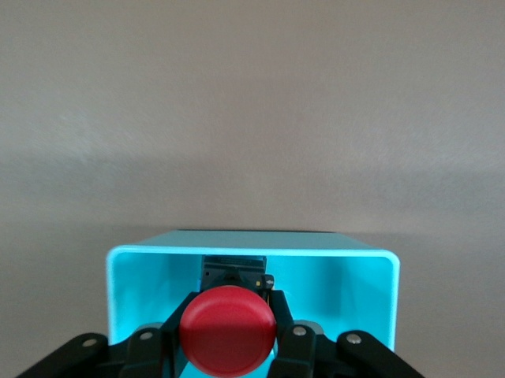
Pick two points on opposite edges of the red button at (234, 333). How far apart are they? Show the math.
Real size ≈ 3.8 cm
Endpoints: (181, 320), (273, 343)
Size in the image = √((273 - 181)² + (343 - 320)²) = 95 px
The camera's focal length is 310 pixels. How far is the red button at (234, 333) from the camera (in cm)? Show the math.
Distance from the camera = focal length × real size / size in the image = 310 × 3.8 / 95 = 12.4 cm
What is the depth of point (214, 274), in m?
0.156
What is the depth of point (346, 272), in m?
0.208
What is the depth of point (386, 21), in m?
0.204
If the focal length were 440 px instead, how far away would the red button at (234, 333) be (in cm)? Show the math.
Distance from the camera = focal length × real size / size in the image = 440 × 3.8 / 95 = 17.6 cm
